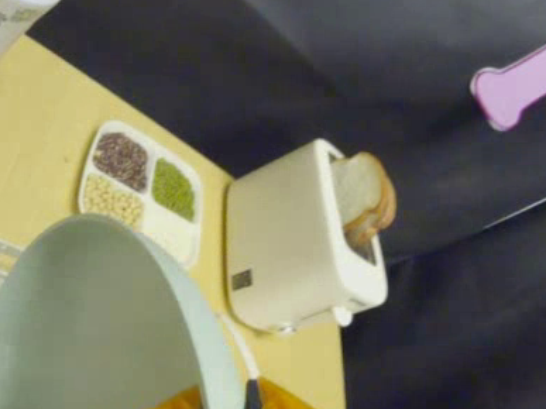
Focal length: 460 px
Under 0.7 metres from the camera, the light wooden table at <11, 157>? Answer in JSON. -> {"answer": true}
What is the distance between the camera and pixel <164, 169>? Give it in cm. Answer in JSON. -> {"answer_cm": 58.7}
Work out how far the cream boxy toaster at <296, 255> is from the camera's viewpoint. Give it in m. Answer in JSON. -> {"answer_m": 0.522}
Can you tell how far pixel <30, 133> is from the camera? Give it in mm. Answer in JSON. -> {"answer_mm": 440}
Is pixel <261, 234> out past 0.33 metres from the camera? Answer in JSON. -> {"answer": true}
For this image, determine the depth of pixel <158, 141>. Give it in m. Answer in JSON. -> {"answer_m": 0.623}
